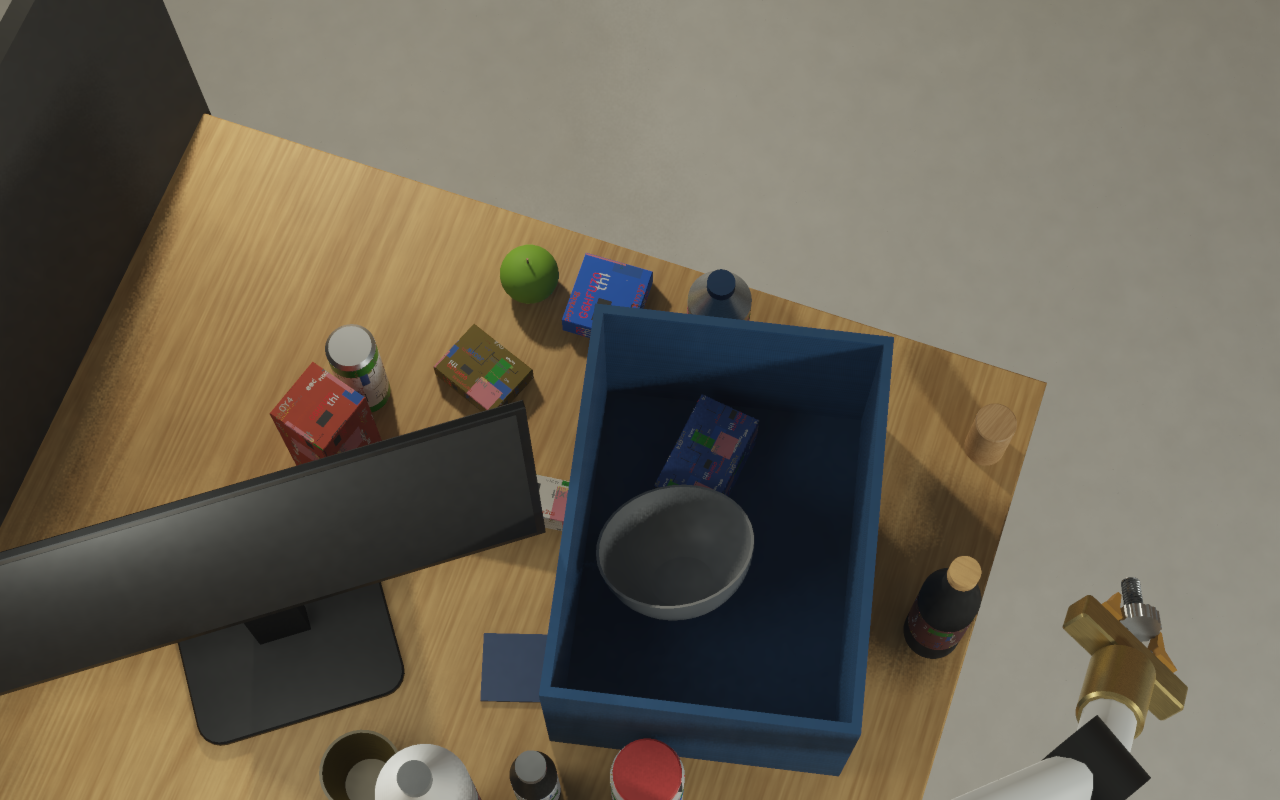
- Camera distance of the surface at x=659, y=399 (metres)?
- The camera sees the surface at x=659, y=399 at a depth of 2.1 metres.
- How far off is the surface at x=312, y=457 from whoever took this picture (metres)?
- The distance from the camera to the surface at x=312, y=457 is 2.0 metres.
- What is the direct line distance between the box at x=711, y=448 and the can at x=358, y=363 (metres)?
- The vector from the box at x=711, y=448 to the can at x=358, y=363 has a length of 0.4 metres.
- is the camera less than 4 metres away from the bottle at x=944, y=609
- yes
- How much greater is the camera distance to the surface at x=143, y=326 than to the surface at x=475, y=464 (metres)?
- The distance from the camera to the surface at x=143, y=326 minus the distance to the surface at x=475, y=464 comes out to 0.5 metres.
